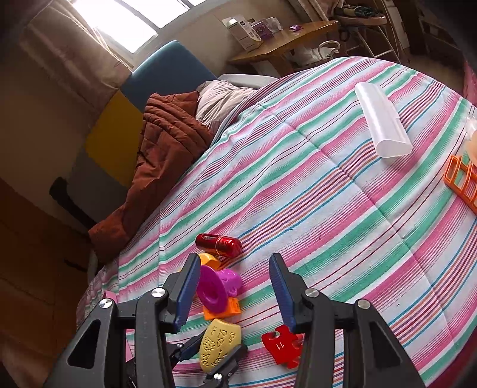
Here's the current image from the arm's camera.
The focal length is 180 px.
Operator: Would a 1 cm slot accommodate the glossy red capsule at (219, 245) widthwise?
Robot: Nope
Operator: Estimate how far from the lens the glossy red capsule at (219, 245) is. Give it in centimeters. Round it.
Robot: ~22 cm
